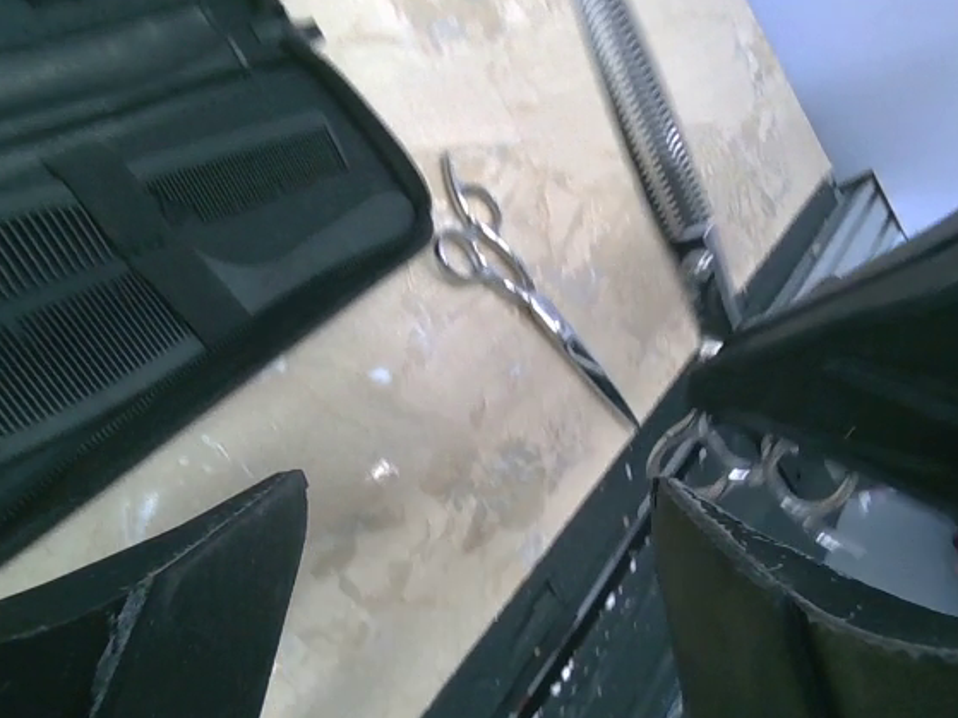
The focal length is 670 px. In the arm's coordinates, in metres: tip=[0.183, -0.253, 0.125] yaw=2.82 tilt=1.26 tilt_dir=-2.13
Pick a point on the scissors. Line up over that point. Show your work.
Scissors: pixel (461, 247)
Where the gripper would land: (302, 535)
Offset right in the picture ≈ 0.061 m
Offset up in the picture ≈ 0.134 m
Picture right, in the arm's axes = (cos(yaw), sin(yaw)) = (cos(2.82), sin(2.82)) = (-0.949, 0.316)
Picture up, in the arm's axes = (-sin(yaw), cos(yaw)) = (-0.316, -0.949)
Move = offset right × picture right + offset up × picture up = 0.061 × (-0.949, 0.316) + 0.134 × (-0.316, -0.949) = (-0.100, -0.108) m
Target = tip + move = (0.183, -0.253) + (-0.100, -0.108) = (0.083, -0.361) m
Length of the move = √((-0.100)² + (-0.108)²) = 0.147 m
Lined up before moving (within 0.02 m)? 0.147 ≥ 0.02, so no
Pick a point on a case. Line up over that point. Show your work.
Case: pixel (180, 191)
Where the gripper would land: (302, 535)
Offset right in the picture ≈ -0.058 m
Offset up in the picture ≈ 0.109 m
Picture right, in the arm's axes = (cos(yaw), sin(yaw)) = (cos(2.82), sin(2.82)) = (-0.949, 0.316)
Picture up, in the arm's axes = (-sin(yaw), cos(yaw)) = (-0.316, -0.949)
Move = offset right × picture right + offset up × picture up = -0.058 × (-0.949, 0.316) + 0.109 × (-0.316, -0.949) = (0.021, -0.122) m
Target = tip + move = (0.183, -0.253) + (0.021, -0.122) = (0.204, -0.375) m
Length of the move = √(0.021² + (-0.122)²) = 0.124 m
Lined up before moving (within 0.02 m)? 0.124 ≥ 0.02, so no
